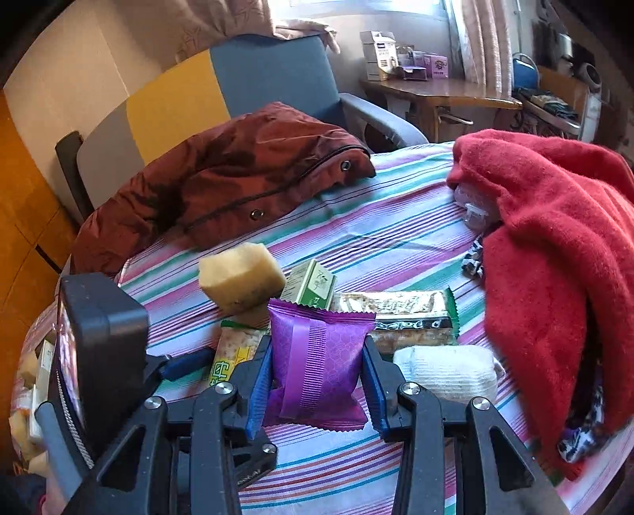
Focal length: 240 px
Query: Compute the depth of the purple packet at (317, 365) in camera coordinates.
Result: The purple packet at (317, 365) is at a depth of 9.7cm.
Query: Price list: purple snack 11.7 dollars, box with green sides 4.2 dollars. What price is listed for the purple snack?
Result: The purple snack is listed at 11.7 dollars.
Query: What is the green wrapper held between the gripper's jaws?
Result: The wrapper there is purple, not green.
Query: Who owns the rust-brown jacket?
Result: The photo doesn't show who owns the jacket.
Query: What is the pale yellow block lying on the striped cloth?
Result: A sponge.
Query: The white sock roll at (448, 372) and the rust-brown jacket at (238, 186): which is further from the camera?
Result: From the camera's viewpoint, the farther of the white sock roll at (448, 372) and the rust-brown jacket at (238, 186) is the rust-brown jacket.
